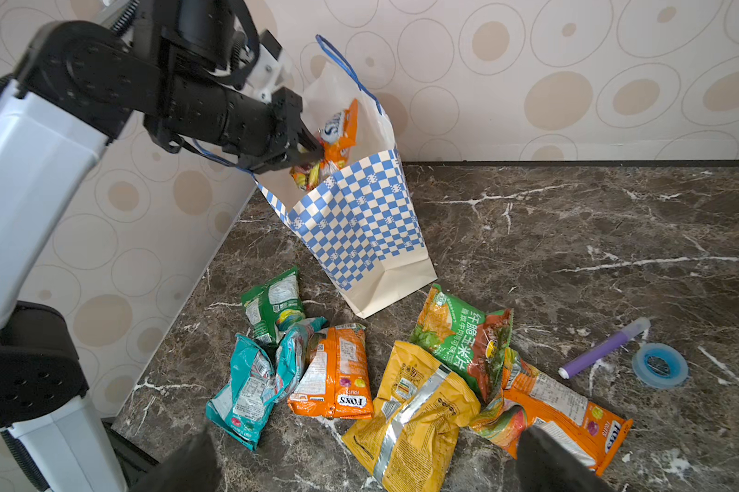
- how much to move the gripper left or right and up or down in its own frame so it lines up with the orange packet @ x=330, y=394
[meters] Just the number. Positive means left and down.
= 0.058, 0.278
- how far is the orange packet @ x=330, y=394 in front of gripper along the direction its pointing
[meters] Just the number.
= 0.278
